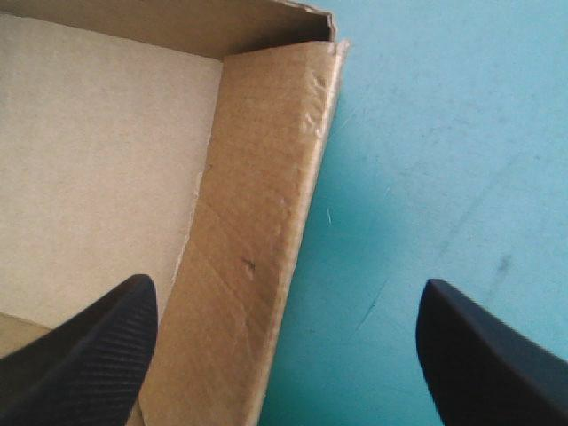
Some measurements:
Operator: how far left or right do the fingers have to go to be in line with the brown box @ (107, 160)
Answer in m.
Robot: My estimate is 0.102m left.
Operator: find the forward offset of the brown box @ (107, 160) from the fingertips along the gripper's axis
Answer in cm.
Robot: 14.0cm forward.
